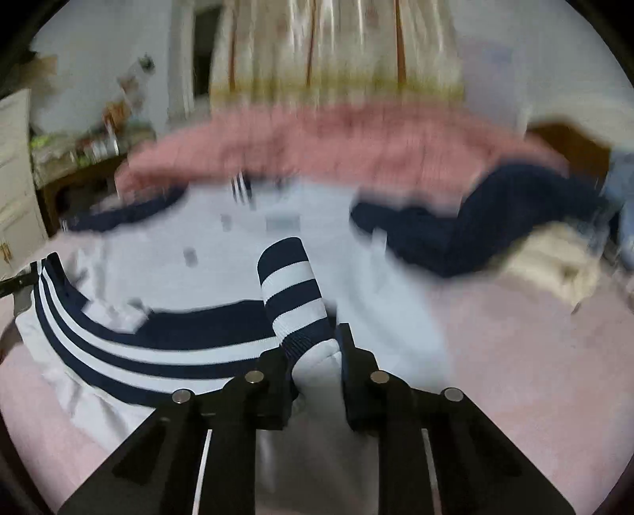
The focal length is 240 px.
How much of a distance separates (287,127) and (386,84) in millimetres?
624

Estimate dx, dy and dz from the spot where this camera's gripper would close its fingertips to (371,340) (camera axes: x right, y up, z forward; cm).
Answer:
(4.2, -2.1, 5.4)

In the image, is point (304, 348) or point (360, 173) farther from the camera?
point (360, 173)

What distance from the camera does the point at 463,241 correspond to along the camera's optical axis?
260mm

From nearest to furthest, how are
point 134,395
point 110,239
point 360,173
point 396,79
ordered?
point 134,395 < point 110,239 < point 360,173 < point 396,79

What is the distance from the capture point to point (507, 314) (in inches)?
7.79

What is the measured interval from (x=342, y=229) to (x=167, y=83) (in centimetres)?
173.5

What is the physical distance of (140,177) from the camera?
65.2 centimetres

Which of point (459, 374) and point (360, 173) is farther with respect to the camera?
point (360, 173)

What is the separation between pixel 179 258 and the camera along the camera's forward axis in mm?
308

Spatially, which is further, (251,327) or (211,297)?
(211,297)

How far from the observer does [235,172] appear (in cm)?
66.3

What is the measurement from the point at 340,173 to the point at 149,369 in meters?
0.591

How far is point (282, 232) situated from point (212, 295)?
0.547ft

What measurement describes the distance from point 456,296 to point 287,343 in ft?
0.669

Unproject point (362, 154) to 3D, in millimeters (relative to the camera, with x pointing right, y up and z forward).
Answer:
(120, 291, 577)

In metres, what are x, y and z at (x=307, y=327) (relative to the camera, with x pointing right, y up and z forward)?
(-0.004, -0.028, 0.111)

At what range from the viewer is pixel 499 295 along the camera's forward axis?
22.5 centimetres

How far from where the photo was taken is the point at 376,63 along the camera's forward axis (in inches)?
32.31

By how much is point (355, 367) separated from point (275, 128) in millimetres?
797

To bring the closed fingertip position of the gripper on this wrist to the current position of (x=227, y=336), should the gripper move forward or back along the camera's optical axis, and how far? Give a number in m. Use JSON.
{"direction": "forward", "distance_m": 0.058}

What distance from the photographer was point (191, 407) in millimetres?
63

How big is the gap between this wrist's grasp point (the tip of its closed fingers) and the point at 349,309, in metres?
0.082

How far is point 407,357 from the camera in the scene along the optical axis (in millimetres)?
168

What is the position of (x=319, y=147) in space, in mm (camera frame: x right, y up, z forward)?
(8, 346, 646)

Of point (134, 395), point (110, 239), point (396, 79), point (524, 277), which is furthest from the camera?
point (396, 79)

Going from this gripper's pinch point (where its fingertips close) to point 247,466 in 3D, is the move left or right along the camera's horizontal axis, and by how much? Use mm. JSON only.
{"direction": "left", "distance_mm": 18}
